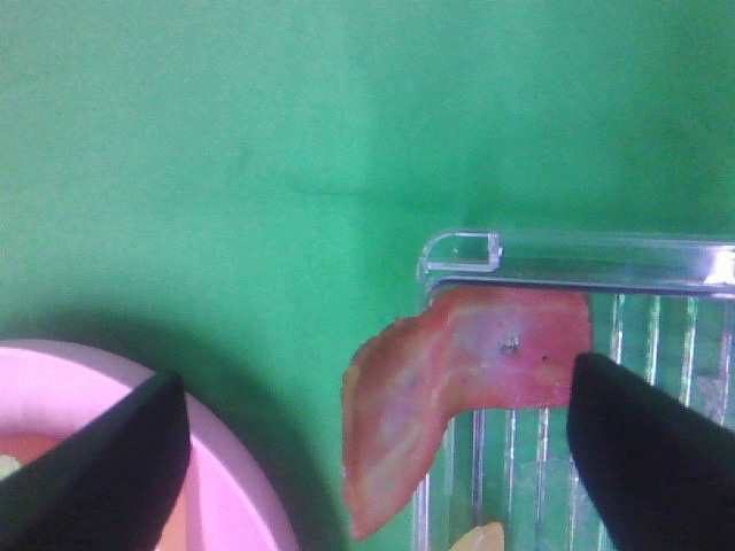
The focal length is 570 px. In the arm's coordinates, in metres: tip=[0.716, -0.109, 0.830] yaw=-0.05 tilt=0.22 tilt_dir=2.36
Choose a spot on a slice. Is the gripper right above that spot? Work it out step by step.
Slice: pixel (488, 347)
Spot straight below the gripper: (368, 403)
Gap right in the image ≈ 0.032 m
Gap up in the image ≈ -0.017 m, ignoring height (the point only appears above the landing spot because of the viewpoint)
Image right, in the arm's axes = (cos(yaw), sin(yaw)) = (cos(-0.05), sin(-0.05)) = (0.999, -0.050)
Image up, in the arm's axes = (-sin(yaw), cos(yaw)) = (0.050, 0.999)
Move = gap right · image right + gap up · image up = 0.032 · (0.999, -0.050) + (-0.017) · (0.050, 0.999) = (0.031, -0.019) m
Target = tip + move = (0.716, -0.109) + (0.031, -0.019) = (0.747, -0.128) m
Distance to move = √(0.031² + (-0.019)²) = 0.036 m
Lined up (within 0.02 m)? 0.036 ≥ 0.02, so no
